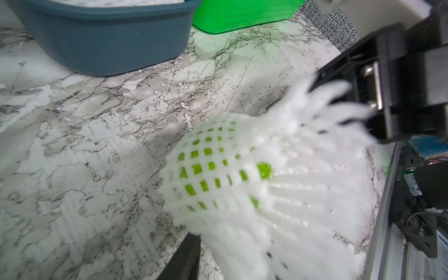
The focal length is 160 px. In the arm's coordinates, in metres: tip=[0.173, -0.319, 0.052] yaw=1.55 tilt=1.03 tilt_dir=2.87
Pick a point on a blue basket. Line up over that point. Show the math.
Blue basket: pixel (101, 41)
Going straight down, the gripper lands at: (209, 233)
Gap right in the picture: about -0.106 m
Gap up in the picture: about 0.121 m
Picture right, in the arm's axes = (cos(yaw), sin(yaw)) = (cos(1.55), sin(1.55)) = (0.021, 1.000)
Picture up, in the arm's axes = (-sin(yaw), cos(yaw)) = (-1.000, 0.021)
Move = gap right * picture right + gap up * picture up = -0.106 * (0.021, 1.000) + 0.121 * (-1.000, 0.021) = (-0.123, -0.103) m
New position = tip + move = (0.173, -0.319) + (-0.123, -0.103) = (0.050, -0.422) m
Distance to move = sqrt((-0.123)^2 + (-0.103)^2) = 0.160 m
Lined up to begin with (within 0.02 m)? 0.160 >= 0.02, so no
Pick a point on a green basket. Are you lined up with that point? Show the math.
Green basket: pixel (220, 15)
Going straight down, the gripper lands at: (209, 233)
Gap right in the picture: about -0.010 m (as if seen from straight overhead; perspective puts the point's pixel right of the landing spot)
Gap up in the picture: about 0.246 m
Picture right, in the arm's axes = (cos(yaw), sin(yaw)) = (cos(1.55), sin(1.55)) = (0.021, 1.000)
Picture up, in the arm's axes = (-sin(yaw), cos(yaw)) = (-1.000, 0.021)
Move = gap right * picture right + gap up * picture up = -0.010 * (0.021, 1.000) + 0.246 * (-1.000, 0.021) = (-0.246, -0.005) m
New position = tip + move = (0.173, -0.319) + (-0.246, -0.005) = (-0.073, -0.324) m
Distance to move = sqrt((-0.246)^2 + (-0.005)^2) = 0.246 m
Lined up (within 0.02 m)? 0.246 >= 0.02, so no
